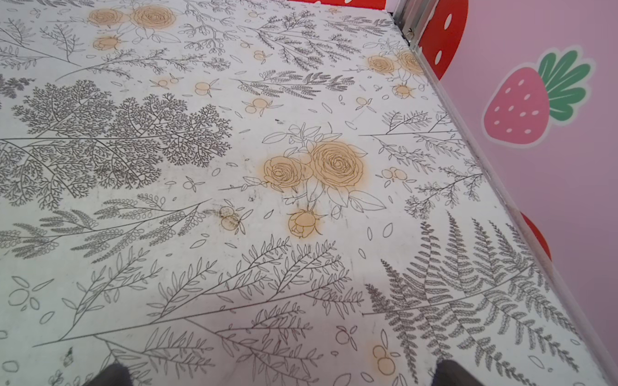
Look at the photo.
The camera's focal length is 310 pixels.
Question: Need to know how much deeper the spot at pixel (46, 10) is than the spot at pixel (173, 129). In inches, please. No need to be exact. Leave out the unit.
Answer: 2

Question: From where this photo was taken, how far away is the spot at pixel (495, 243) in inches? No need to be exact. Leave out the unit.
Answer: 9

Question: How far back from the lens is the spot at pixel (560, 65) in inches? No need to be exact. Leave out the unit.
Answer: 10

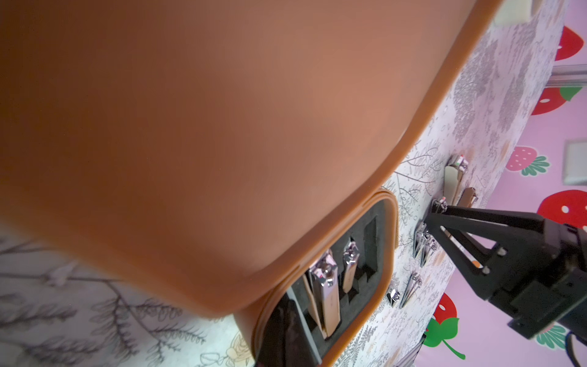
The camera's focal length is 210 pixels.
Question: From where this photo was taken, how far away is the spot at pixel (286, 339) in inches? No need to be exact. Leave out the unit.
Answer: 3

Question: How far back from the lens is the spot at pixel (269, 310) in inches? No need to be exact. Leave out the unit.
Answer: 3

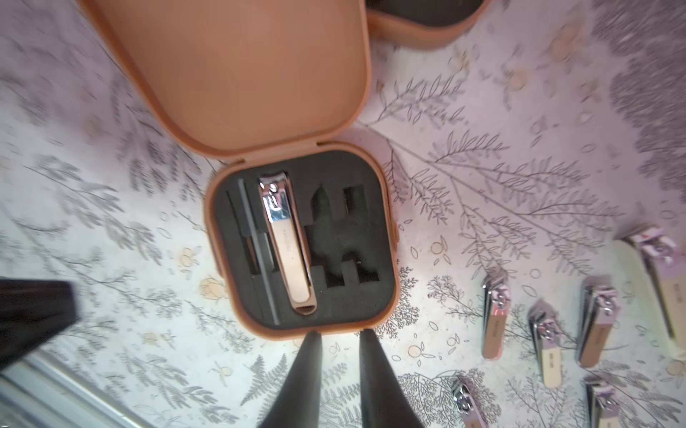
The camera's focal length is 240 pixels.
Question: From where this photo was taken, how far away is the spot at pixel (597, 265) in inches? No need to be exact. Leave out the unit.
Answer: 6

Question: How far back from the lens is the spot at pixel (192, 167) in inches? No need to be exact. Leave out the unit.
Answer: 6

